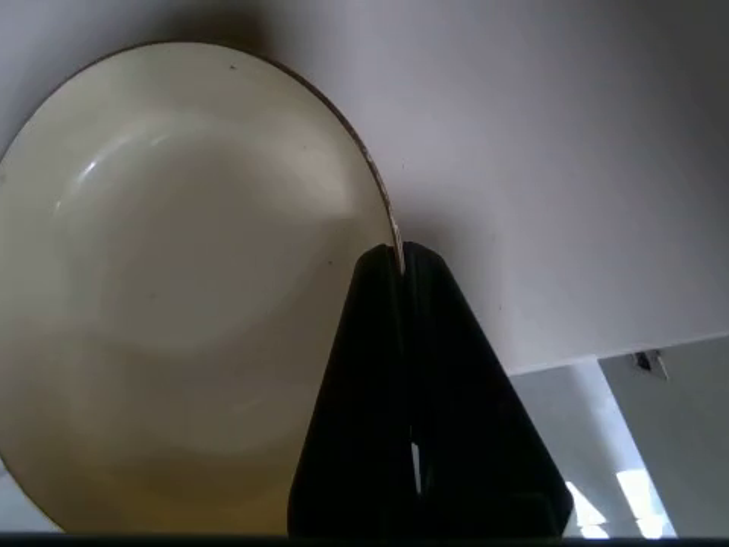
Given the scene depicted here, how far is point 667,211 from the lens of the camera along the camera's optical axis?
14.2cm

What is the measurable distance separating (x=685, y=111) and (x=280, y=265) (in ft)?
0.418

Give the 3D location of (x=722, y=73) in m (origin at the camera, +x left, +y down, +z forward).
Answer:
(-0.101, -0.057, 0.140)

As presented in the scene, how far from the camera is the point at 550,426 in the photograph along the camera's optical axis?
1.737 ft

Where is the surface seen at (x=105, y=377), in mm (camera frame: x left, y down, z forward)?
(85, 34, 162)

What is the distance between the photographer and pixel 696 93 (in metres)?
0.141

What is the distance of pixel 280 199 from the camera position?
155 millimetres

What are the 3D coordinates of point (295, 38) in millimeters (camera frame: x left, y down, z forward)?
(22, -73, 154)

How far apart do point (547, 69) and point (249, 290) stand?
113 mm

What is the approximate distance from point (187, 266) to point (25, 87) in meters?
0.096

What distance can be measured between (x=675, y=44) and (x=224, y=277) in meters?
0.152

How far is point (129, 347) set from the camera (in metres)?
0.165

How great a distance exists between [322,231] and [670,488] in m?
0.373

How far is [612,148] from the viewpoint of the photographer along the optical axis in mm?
143

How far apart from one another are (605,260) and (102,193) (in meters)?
0.158

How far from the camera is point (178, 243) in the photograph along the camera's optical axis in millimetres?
162

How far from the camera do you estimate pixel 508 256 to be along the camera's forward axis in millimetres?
146

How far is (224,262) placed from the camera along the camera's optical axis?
0.161 meters
